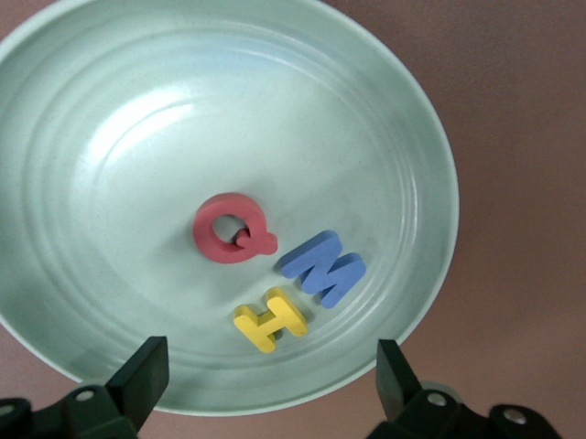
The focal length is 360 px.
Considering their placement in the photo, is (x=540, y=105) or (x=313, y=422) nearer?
(x=540, y=105)

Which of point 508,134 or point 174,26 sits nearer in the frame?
point 174,26

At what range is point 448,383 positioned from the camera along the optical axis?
237 mm

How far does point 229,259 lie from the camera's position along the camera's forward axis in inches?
6.50

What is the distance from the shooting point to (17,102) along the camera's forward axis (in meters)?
0.12

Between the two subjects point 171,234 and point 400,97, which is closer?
point 400,97

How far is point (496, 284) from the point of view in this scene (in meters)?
0.20

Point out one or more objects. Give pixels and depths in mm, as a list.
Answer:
- mint green plate (402, 120): 137 mm

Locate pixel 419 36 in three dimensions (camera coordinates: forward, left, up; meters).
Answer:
(0.141, -0.050, 0.075)

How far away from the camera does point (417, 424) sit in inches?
3.55

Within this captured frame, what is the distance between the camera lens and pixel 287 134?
0.15 metres

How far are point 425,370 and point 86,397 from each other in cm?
19.8

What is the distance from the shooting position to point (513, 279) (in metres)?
0.20

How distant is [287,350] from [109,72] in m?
0.16

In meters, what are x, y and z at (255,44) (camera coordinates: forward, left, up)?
(0.130, 0.015, 0.066)

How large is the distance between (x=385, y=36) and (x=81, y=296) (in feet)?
0.60

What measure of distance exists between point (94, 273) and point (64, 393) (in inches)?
3.81

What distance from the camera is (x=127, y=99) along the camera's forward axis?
0.453ft
